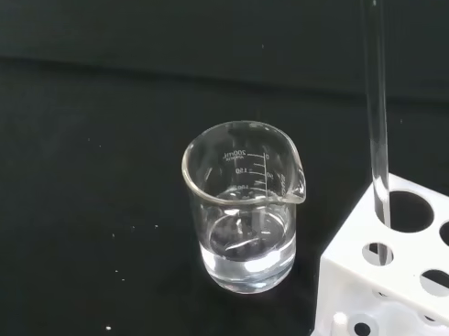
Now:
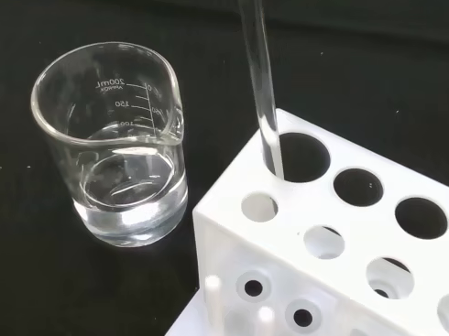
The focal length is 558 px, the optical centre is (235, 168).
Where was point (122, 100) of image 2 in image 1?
[241, 167]
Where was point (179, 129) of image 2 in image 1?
[302, 189]
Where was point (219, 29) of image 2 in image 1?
[307, 103]
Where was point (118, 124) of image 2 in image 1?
[236, 188]
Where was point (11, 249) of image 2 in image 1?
[147, 295]
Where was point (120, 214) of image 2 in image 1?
[242, 263]
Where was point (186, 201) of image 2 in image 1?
[294, 255]
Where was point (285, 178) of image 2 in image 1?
[395, 229]
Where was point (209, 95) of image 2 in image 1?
[303, 160]
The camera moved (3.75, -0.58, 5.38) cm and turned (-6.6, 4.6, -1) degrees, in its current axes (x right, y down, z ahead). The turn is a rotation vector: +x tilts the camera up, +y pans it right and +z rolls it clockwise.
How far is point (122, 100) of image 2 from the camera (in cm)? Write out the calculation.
In image 1: (241, 167)
Lens distortion: small
Without the rotation = (241, 167) rotated by (6.6, -4.6, 1) degrees = (197, 102)
Parallax in x = 197 − 122 = 75 px
Pixels from centre = 197 − 235 = -38 px
Depth = (focal length × move right − pixels from centre × move ahead) / parallax = (558 × 3.75 − (-38) × 5.38) / 75 = (2092.5 − (-204.44)) / 75 = 2296.94 / 75 = 30.6 cm
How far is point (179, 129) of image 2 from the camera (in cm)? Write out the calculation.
In image 1: (302, 189)
Lens distortion: small
Without the rotation = (302, 189) rotated by (6.6, -4.6, 1) degrees = (257, 125)
Parallax in x = 257 − 179 = 78 px
Pixels from centre = 257 − 235 = 22 px
Depth = (focal length × move right − pixels from centre × move ahead) / parallax = (558 × 3.75 − 22 × 5.38) / 78 = (2092.5 − 118.36) / 78 = 1974.14 / 78 = 25.3 cm
